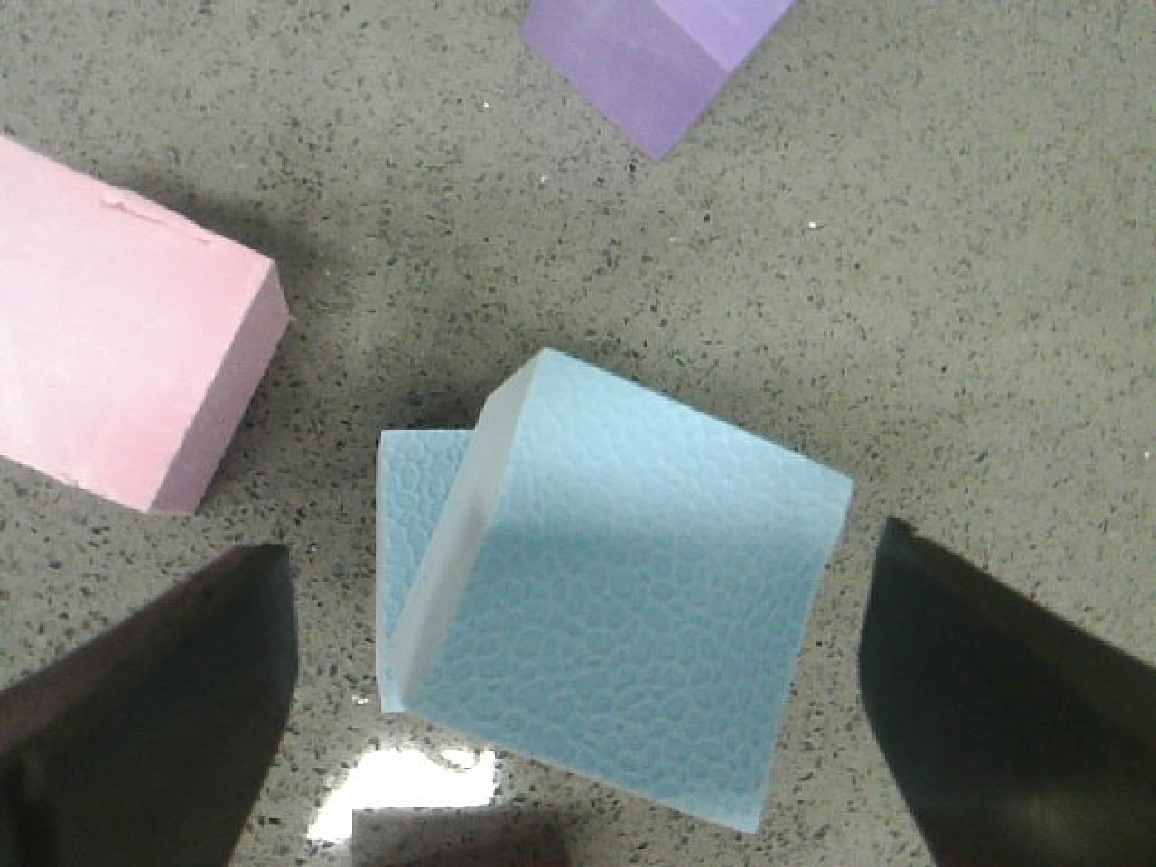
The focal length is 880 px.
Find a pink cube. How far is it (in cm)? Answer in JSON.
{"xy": [141, 324], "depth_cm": 18.7}
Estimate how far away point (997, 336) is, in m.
0.311
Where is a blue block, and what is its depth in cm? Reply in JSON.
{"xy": [604, 615], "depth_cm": 13.9}
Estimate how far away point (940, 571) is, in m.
0.095
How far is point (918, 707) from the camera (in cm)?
9.4
